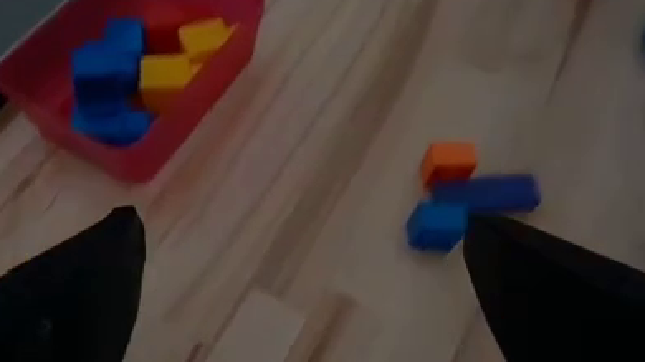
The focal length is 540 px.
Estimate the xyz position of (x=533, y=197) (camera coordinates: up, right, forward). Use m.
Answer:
(-0.011, 0.152, 0.408)

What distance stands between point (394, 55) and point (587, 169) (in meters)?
0.182

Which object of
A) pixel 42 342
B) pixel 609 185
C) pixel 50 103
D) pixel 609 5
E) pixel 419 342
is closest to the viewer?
pixel 42 342

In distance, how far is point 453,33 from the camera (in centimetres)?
50.4

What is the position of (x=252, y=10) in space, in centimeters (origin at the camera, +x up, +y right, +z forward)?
(13.9, -5.8, 42.6)

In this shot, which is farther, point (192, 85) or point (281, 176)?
point (281, 176)

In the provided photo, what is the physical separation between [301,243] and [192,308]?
8.7cm

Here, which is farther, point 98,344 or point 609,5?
point 609,5

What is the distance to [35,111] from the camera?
344 mm

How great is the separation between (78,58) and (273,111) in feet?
0.514

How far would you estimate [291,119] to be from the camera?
437mm

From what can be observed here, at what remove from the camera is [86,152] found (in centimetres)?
36.8

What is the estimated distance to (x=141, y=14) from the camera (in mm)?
440

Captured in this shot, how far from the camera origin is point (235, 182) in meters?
0.402

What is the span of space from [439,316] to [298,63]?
236 millimetres

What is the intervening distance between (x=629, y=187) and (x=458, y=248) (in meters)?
0.154

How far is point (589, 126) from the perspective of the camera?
0.468m

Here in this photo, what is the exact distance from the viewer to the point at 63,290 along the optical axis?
68 millimetres

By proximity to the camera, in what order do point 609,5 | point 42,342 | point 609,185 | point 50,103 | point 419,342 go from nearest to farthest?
1. point 42,342
2. point 419,342
3. point 50,103
4. point 609,185
5. point 609,5

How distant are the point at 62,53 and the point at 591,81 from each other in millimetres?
451

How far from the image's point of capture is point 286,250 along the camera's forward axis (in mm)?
382

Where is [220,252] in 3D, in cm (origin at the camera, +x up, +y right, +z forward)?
(-5.0, -7.2, 37.5)

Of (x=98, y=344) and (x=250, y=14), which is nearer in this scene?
(x=98, y=344)
